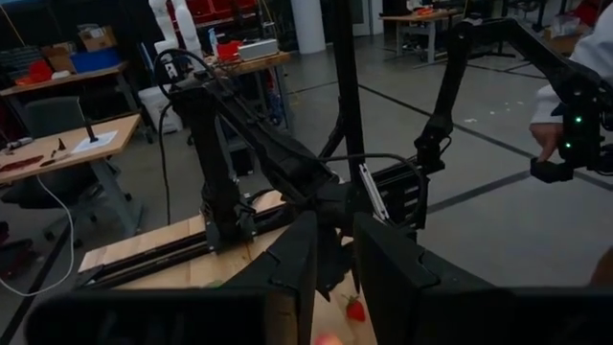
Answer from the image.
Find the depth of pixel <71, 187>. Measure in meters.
2.42m.

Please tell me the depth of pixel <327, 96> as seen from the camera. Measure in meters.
5.12m.

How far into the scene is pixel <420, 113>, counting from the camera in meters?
3.88m.

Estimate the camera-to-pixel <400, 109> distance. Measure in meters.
4.13m.

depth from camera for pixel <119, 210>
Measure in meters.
2.41m.

